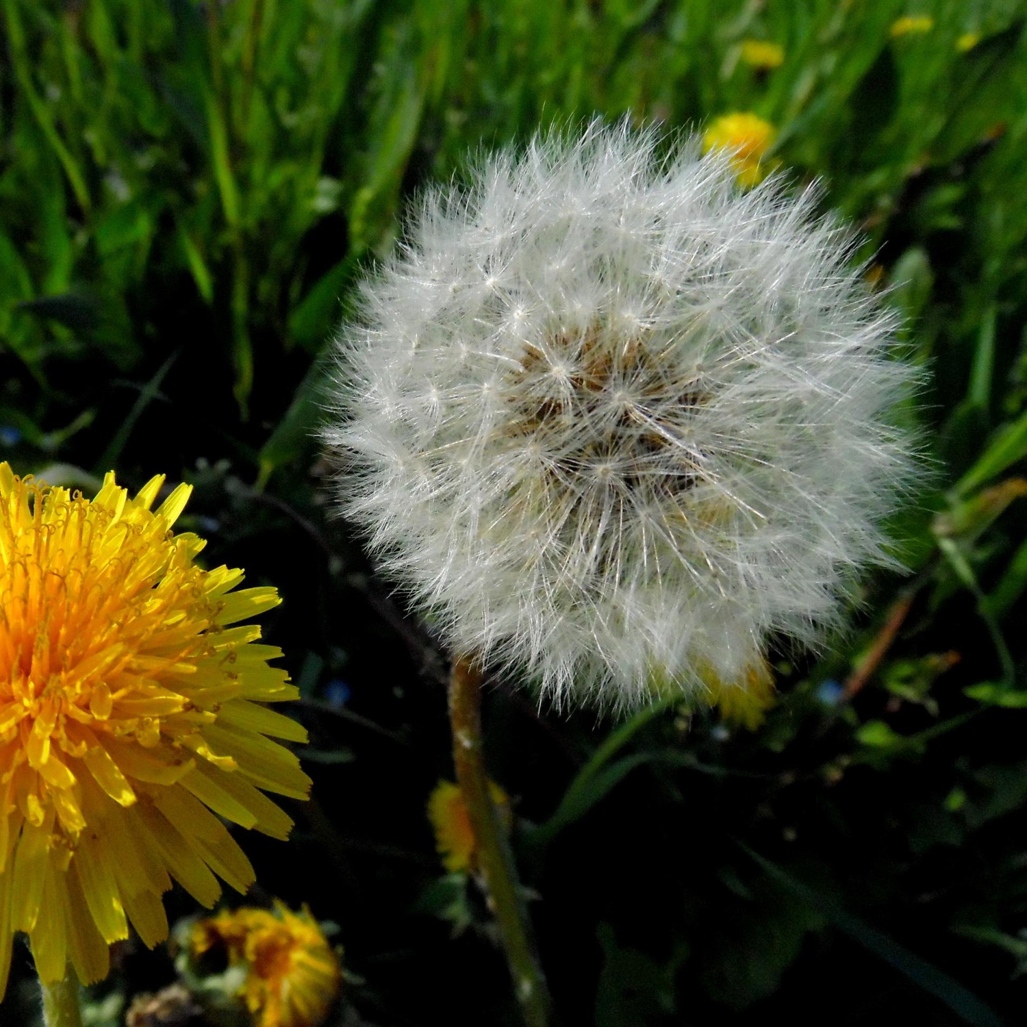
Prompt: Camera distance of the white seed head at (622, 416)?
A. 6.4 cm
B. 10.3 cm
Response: B. 10.3 cm

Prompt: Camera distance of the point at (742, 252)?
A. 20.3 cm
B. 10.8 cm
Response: B. 10.8 cm

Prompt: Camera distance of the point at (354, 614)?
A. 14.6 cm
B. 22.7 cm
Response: A. 14.6 cm

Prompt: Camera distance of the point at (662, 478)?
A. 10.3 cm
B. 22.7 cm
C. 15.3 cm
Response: A. 10.3 cm

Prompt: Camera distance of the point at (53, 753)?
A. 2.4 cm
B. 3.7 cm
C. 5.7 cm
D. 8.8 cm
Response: D. 8.8 cm

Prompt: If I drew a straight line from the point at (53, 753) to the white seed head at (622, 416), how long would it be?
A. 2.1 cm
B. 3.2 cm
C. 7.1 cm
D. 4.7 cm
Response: D. 4.7 cm

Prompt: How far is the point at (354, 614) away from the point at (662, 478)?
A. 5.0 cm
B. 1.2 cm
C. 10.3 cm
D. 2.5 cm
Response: A. 5.0 cm

